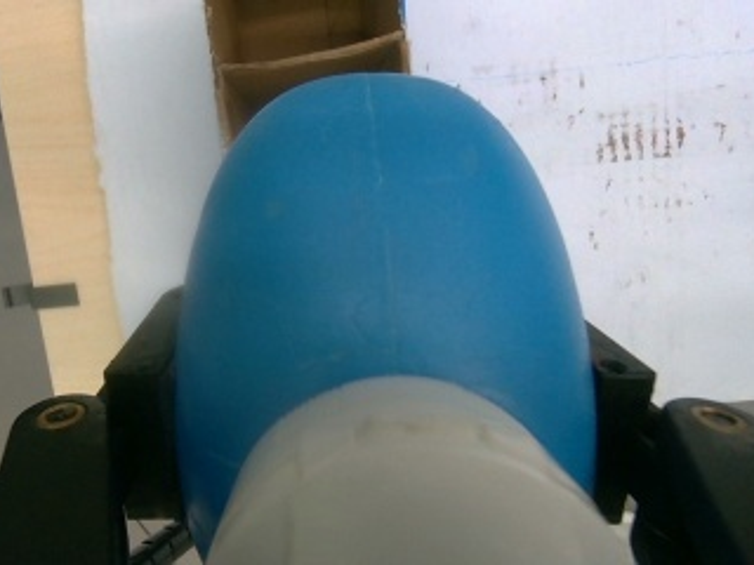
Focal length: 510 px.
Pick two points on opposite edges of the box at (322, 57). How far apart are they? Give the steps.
Real size ≈ 9.8 cm
Edge pixels: (215, 71), (407, 46)
Size in pixels = √((407 − 215)² + (71 − 46)²) = 194 px
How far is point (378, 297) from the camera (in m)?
0.07
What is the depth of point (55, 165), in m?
0.46
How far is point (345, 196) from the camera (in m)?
0.07
